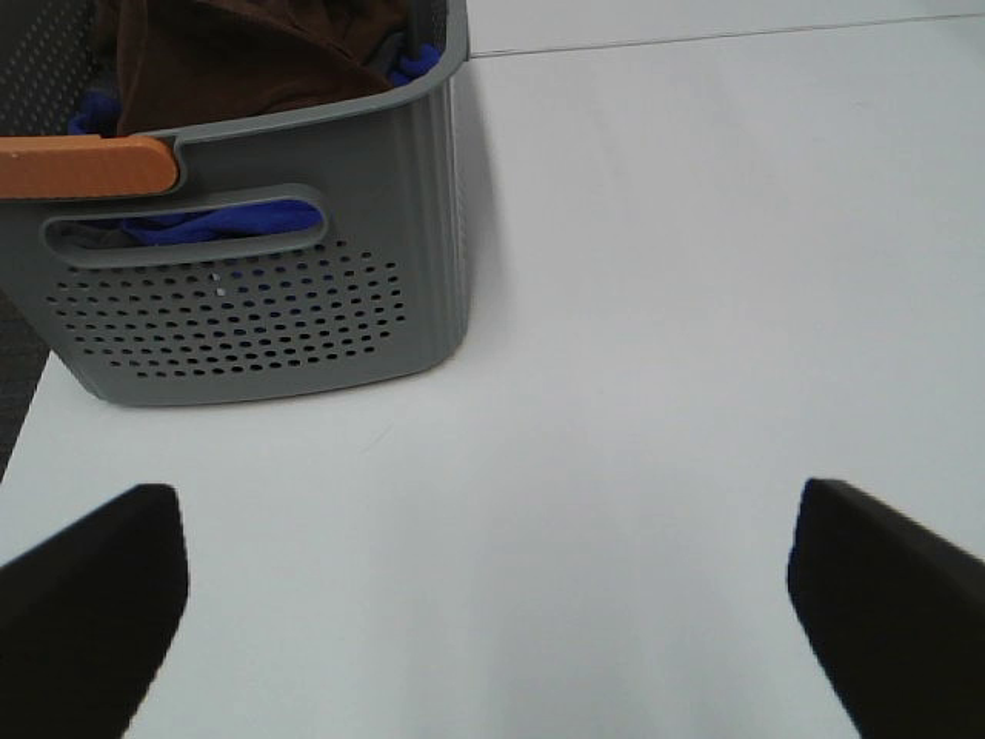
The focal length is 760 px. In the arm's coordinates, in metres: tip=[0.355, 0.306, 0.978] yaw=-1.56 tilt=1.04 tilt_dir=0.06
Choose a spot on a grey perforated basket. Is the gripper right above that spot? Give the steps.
Grey perforated basket: at (263, 308)
Where the gripper would land: below the picture
Gap right in the picture ≈ -0.123 m
Gap up in the picture ≈ 0.201 m
Picture right, in the arm's axes = (cos(yaw), sin(yaw)) = (cos(-1.56), sin(-1.56)) = (0.011, -1.000)
Picture up, in the arm's axes = (-sin(yaw), cos(yaw)) = (1.000, 0.011)
Move = gap right × picture right + gap up × picture up = -0.123 × (0.011, -1.000) + 0.201 × (1.000, 0.011) = (0.200, 0.125) m
Goal = tip + move = (0.355, 0.306) + (0.200, 0.125) = (0.555, 0.431) m
Length of the move = √(0.200² + 0.125²) = 0.236 m
Lined up (within 0.02 m)? 0.236 ≥ 0.02, so no
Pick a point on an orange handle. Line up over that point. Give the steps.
Orange handle: at (85, 163)
Where the gripper would land: below the picture
Gap right in the picture ≈ -0.160 m
Gap up in the picture ≈ 0.189 m
Picture right, in the arm's axes = (cos(yaw), sin(yaw)) = (cos(-1.56), sin(-1.56)) = (0.011, -1.000)
Picture up, in the arm's axes = (-sin(yaw), cos(yaw)) = (1.000, 0.011)
Move = gap right × picture right + gap up × picture up = -0.160 × (0.011, -1.000) + 0.189 × (1.000, 0.011) = (0.187, 0.162) m
Goal = tip + move = (0.355, 0.306) + (0.187, 0.162) = (0.542, 0.468) m
Length of the move = √(0.187² + 0.162²) = 0.247 m
Lined up before the move (within 0.02 m)? 0.247 ≥ 0.02, so no
